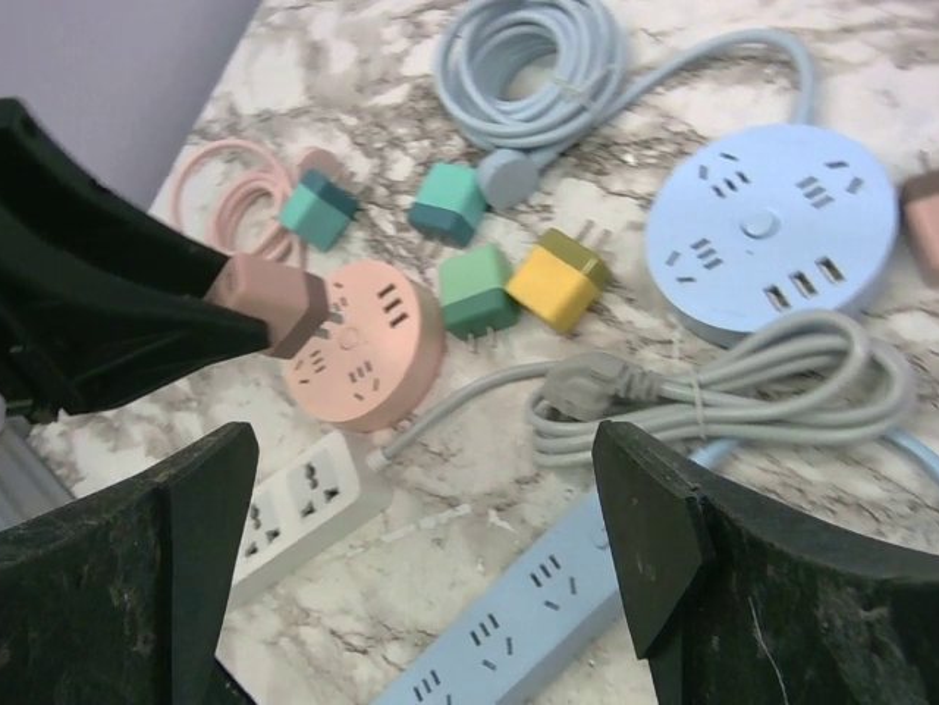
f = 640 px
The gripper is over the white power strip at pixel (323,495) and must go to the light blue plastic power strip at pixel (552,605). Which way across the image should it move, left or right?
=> right
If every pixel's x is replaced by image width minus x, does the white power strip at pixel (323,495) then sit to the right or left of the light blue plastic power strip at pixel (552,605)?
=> right
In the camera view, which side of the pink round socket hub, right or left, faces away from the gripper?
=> left
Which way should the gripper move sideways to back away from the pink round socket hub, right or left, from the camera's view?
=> right
